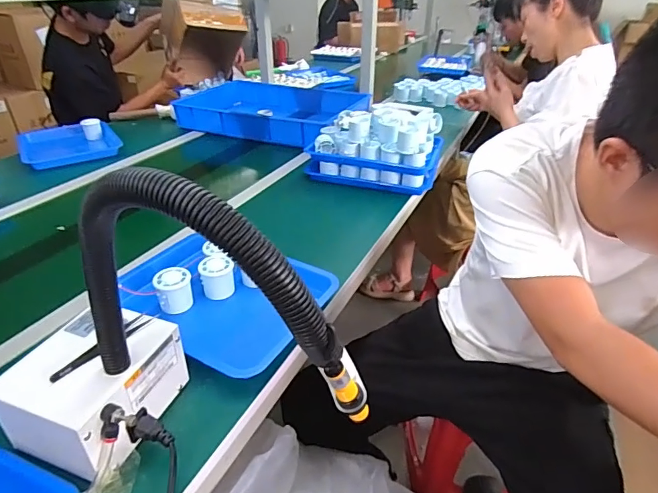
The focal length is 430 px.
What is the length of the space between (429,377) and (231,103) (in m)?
1.293

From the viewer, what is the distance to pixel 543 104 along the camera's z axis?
1166 millimetres

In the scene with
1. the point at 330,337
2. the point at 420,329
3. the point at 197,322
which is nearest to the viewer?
the point at 330,337

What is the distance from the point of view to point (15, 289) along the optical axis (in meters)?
1.044

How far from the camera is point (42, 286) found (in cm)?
110.4

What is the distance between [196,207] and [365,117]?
883 mm

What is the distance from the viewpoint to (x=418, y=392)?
81.3 centimetres

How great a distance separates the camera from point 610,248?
62.3 cm

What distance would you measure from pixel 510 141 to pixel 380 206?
23.74 inches

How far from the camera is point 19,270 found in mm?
1043

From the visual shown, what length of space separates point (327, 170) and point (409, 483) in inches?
33.81

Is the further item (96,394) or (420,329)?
(420,329)

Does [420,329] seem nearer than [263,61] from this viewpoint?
Yes

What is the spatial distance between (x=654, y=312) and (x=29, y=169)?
1466 millimetres

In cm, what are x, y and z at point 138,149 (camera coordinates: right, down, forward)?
(-60.8, -31.1, 137.7)

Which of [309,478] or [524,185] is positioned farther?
[309,478]

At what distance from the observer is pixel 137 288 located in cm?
71.6

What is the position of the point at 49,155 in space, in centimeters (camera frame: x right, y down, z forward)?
(-82.6, -26.9, 127.8)

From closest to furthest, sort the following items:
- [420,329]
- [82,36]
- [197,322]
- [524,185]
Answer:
[524,185]
[197,322]
[420,329]
[82,36]

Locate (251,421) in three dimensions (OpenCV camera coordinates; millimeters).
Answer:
(-102, 230, 568)

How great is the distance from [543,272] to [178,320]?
0.543 m

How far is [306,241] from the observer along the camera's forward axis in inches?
47.91

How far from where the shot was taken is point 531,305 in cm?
54.1
